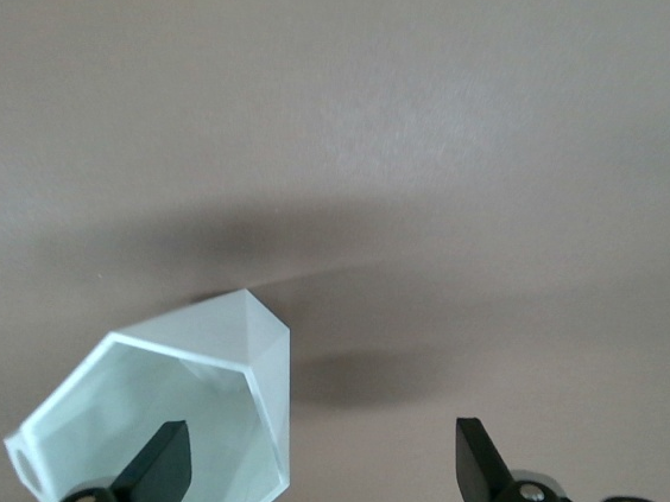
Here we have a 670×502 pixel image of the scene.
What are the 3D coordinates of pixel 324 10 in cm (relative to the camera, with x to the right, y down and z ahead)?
(-0.5, -11.7, 22.5)

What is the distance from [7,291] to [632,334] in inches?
13.48

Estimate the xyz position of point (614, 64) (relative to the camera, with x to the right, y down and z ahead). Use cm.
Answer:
(14.0, -9.3, 22.4)

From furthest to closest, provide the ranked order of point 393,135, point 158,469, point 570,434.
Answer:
point 570,434 > point 393,135 > point 158,469

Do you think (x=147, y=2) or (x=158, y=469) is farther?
(x=147, y=2)

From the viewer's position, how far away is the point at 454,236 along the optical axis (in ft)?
0.788

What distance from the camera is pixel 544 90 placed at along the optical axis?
0.227 m

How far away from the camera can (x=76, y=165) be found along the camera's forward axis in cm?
24.1

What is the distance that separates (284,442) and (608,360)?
183 millimetres

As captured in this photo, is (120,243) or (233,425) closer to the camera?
(233,425)

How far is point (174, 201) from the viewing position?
24.2cm

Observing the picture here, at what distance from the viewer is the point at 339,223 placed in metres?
0.241

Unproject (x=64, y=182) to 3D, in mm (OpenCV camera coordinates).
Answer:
(-139, -35, 242)

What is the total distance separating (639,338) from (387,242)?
0.496 ft

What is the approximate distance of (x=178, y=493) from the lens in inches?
5.54

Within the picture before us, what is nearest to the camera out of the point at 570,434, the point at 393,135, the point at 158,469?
the point at 158,469

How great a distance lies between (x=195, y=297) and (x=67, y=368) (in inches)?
3.34

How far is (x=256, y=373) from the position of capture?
0.174m

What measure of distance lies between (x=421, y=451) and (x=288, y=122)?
19.7cm

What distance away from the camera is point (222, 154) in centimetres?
23.7

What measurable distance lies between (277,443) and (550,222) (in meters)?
0.174

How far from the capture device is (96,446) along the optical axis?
0.180 meters

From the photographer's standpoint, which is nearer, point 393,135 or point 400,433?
point 393,135
